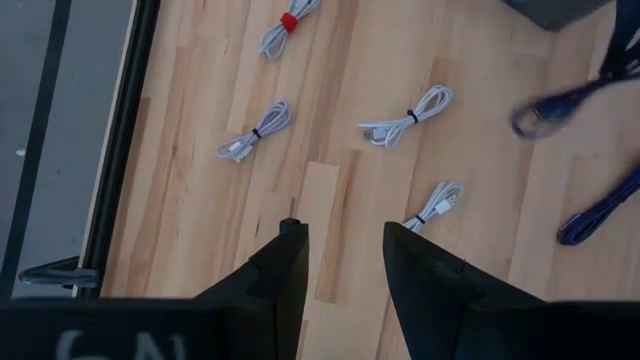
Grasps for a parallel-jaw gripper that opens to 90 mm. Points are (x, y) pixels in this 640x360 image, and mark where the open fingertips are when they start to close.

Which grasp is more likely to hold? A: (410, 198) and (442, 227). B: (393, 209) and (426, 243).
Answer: A

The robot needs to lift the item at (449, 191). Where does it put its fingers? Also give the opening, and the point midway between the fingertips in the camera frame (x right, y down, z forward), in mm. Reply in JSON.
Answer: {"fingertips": [[421, 191], [453, 216]], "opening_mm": 50, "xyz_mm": [146, 27, 410]}

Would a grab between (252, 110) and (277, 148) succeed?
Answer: Yes

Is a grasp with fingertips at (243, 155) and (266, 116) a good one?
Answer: No

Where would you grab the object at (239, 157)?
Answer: [[248, 122], [266, 145]]

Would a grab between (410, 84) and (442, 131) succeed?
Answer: Yes

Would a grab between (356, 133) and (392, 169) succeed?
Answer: No

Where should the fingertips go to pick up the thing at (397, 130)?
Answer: [[402, 106], [416, 133]]

